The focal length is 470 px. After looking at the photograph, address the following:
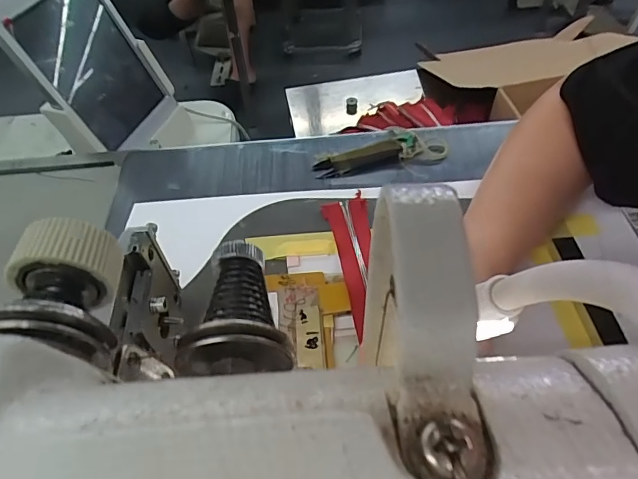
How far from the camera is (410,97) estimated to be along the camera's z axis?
0.968m

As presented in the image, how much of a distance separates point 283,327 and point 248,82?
73.30 inches

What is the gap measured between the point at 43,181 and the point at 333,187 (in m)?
0.303

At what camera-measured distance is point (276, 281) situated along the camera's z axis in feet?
1.208

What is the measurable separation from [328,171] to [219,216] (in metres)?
0.114

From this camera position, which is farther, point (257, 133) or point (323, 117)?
point (257, 133)

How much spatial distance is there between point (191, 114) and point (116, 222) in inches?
11.67

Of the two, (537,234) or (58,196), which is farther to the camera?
(58,196)

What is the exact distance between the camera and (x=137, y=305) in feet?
0.840

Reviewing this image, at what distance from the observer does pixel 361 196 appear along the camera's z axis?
428mm

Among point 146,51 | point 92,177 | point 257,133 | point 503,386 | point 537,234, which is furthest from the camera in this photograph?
point 257,133

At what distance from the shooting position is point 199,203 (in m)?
0.442

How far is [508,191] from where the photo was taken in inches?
14.38

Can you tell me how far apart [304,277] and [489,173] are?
17.4 centimetres

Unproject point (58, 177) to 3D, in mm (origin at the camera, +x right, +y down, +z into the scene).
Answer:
(-273, -65, 490)

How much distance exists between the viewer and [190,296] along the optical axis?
386mm

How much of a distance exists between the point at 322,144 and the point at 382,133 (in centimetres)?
6.3

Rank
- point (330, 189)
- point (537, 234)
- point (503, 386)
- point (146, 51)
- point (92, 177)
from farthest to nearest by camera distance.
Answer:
point (146, 51), point (92, 177), point (330, 189), point (537, 234), point (503, 386)

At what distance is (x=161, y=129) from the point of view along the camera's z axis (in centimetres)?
65.6

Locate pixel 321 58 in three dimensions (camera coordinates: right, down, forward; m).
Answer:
(0.013, -0.834, 2.149)

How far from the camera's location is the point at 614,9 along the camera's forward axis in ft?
6.712

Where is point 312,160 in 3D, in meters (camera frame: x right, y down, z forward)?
(-0.007, -0.080, 0.471)

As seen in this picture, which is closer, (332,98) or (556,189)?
(556,189)
